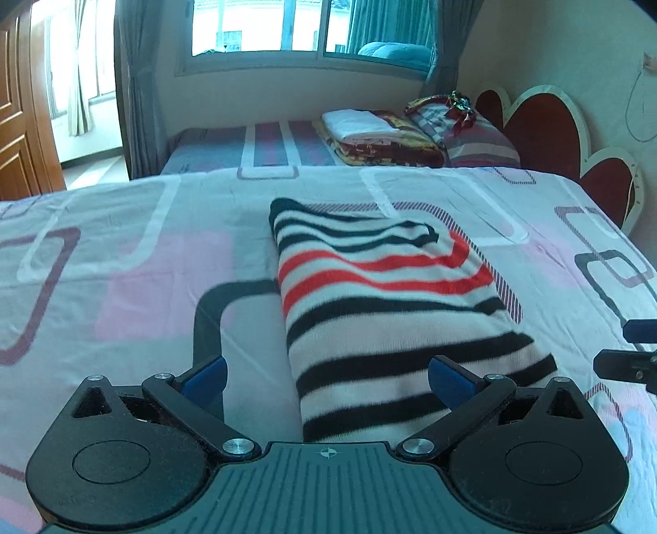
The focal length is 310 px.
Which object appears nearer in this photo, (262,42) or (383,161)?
(383,161)

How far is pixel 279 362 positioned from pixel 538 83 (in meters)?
2.125

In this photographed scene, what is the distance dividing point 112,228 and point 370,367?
410 millimetres

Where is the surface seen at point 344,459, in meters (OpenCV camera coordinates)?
(0.003, 0.038, 0.058)

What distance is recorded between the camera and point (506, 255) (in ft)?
1.327

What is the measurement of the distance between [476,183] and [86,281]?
0.707 meters

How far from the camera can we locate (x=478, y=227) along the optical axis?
45.2 cm

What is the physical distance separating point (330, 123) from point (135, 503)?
64.45 inches

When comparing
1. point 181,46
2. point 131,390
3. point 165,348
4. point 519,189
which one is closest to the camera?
point 131,390

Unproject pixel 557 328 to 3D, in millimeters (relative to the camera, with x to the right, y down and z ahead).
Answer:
(288, 58, 307)

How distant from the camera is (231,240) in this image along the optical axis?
1.206 feet

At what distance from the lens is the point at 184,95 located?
1.458 metres

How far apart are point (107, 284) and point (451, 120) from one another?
1647mm

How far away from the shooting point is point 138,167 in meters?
1.561

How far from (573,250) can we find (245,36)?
2144mm

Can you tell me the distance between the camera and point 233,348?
25.3 cm

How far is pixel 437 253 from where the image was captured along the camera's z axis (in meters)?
0.313

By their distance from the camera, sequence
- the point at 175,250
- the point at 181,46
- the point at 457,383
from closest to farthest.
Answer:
1. the point at 457,383
2. the point at 175,250
3. the point at 181,46

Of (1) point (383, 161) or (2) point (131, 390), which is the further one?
(1) point (383, 161)

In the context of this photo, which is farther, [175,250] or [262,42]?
[262,42]

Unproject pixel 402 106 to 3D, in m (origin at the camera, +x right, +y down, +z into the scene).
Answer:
(0.498, -1.210, 1.824)

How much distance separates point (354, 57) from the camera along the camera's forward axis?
1.598 metres

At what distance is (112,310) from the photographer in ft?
0.879
